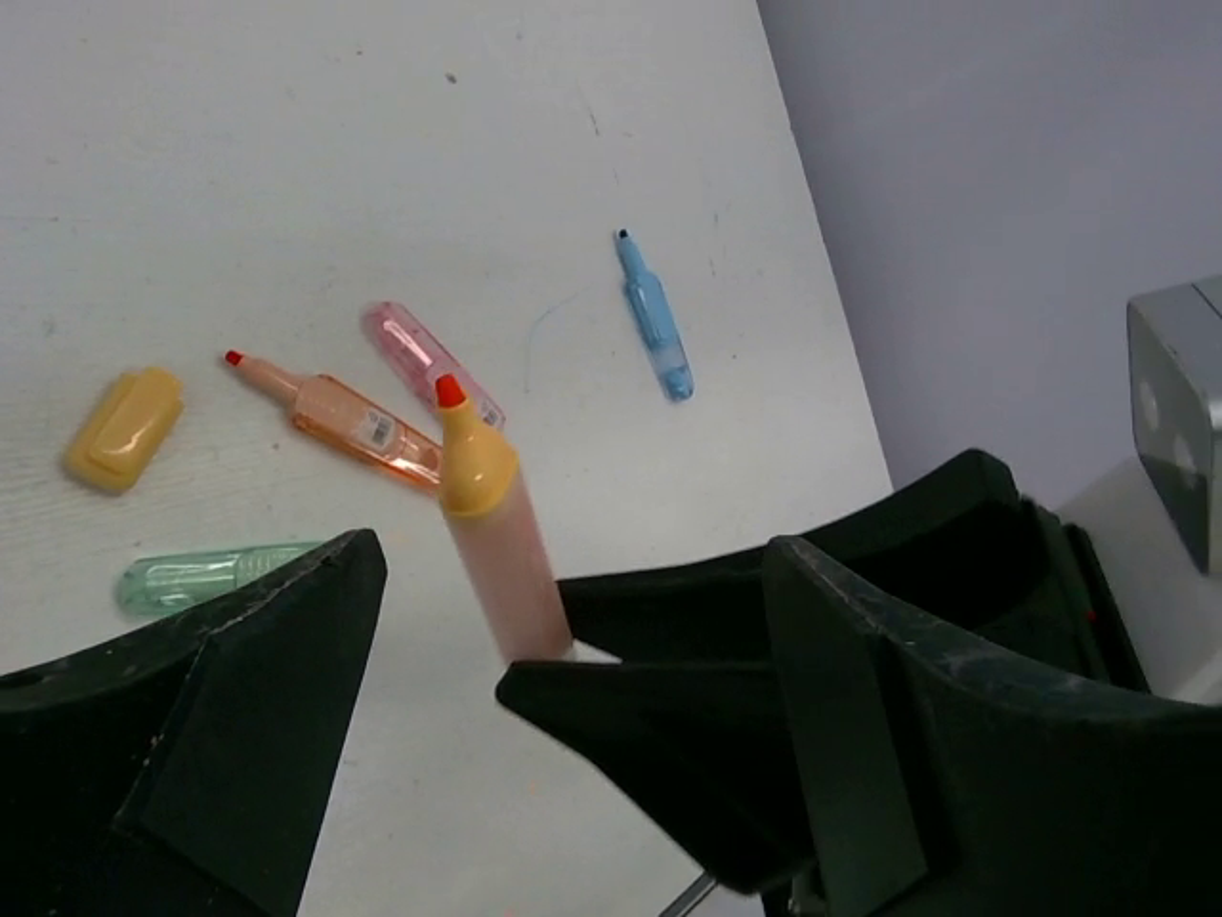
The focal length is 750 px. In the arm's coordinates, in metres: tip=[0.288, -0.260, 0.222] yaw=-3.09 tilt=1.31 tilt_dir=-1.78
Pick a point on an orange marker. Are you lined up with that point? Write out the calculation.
Orange marker: at (337, 415)
Going straight down, the gripper lands at: (515, 561)
Gap right in the image ≈ 0.029 m (measured parallel to the ground, though from here the point appears left of the landing spot)
Gap up in the image ≈ 0.091 m
Image right, in the arm's axes = (cos(yaw), sin(yaw)) = (cos(-3.09), sin(-3.09)) = (-0.999, -0.052)
Image up, in the arm's axes = (-sin(yaw), cos(yaw)) = (0.052, -0.999)
Move = gap right × image right + gap up × image up = 0.029 × (-0.999, -0.052) + 0.091 × (0.052, -0.999) = (-0.024, -0.092) m
Goal = tip + move = (0.288, -0.260) + (-0.024, -0.092) = (0.264, -0.352) m
Distance to move = √((-0.024)² + (-0.092)²) = 0.095 m
Lined up (within 0.02 m)? 0.095 ≥ 0.02, so no
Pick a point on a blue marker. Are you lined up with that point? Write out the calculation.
Blue marker: at (642, 287)
Going straight down, the gripper lands at: (515, 561)
Gap right in the image ≈ 0.214 m
Gap up in the image ≈ 0.228 m
Image right, in the arm's axes = (cos(yaw), sin(yaw)) = (cos(-3.09), sin(-3.09)) = (-0.999, -0.052)
Image up, in the arm's axes = (-sin(yaw), cos(yaw)) = (0.052, -0.999)
Move = gap right × image right + gap up × image up = 0.214 × (-0.999, -0.052) + 0.228 × (0.052, -0.999) = (-0.202, -0.239) m
Goal = tip + move = (0.288, -0.260) + (-0.202, -0.239) = (0.086, -0.499) m
Distance to move = √((-0.202)² + (-0.239)²) = 0.313 m
Lined up (within 0.02 m)? 0.313 ≥ 0.02, so no
